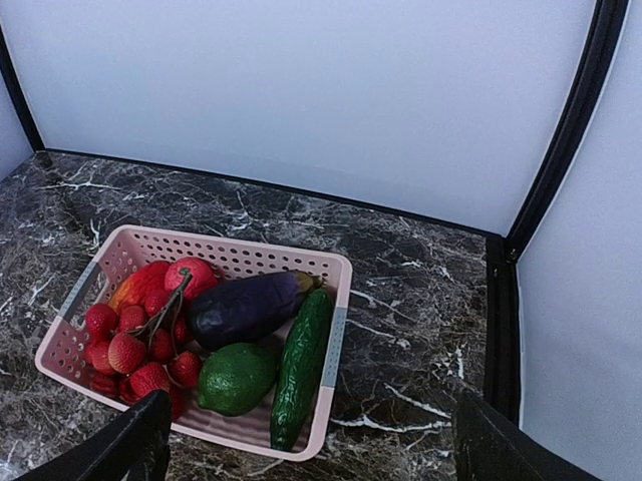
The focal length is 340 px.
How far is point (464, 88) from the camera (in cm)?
38.9
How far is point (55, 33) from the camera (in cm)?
49.6
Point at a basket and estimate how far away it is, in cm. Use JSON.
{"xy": [132, 246], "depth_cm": 40.3}
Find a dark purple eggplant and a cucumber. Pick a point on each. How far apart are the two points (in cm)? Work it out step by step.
Dark purple eggplant: pixel (244, 310), depth ≈ 32.5 cm
Cucumber: pixel (304, 351), depth ≈ 31.3 cm
Difference across the image ≈ 6.9 cm
Depth difference = 32.5 - 31.3 = 1.2 cm
Straight-line distance = √(difference across the image² + depth difference²) = √(6.9² + 1.2²) = 7.0 cm
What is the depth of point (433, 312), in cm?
40.2
